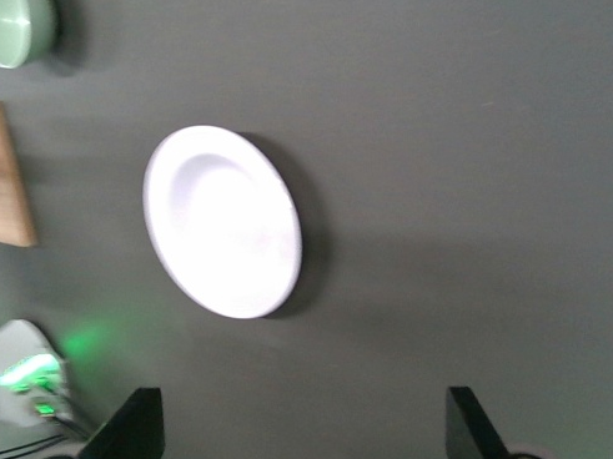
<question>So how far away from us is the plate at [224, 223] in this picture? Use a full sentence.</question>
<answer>The distance from the camera to the plate at [224, 223] is 0.560 m.</answer>
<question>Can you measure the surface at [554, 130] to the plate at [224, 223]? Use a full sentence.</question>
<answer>From the surface at [554, 130] to the plate at [224, 223] it is 0.355 m.</answer>
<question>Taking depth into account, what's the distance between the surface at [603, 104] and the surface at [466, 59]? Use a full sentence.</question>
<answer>In the real scene, the surface at [603, 104] and the surface at [466, 59] are separated by 0.106 m, point to point.</answer>
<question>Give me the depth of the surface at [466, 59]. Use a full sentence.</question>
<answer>The range from the camera to the surface at [466, 59] is 0.377 m.</answer>
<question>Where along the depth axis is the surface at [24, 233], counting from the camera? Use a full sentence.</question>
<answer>The surface at [24, 233] appears at a camera distance of 0.823 m.</answer>
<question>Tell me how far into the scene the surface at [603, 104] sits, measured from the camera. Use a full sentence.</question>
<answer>Relative to the camera, the surface at [603, 104] sits at a depth of 0.335 m.</answer>
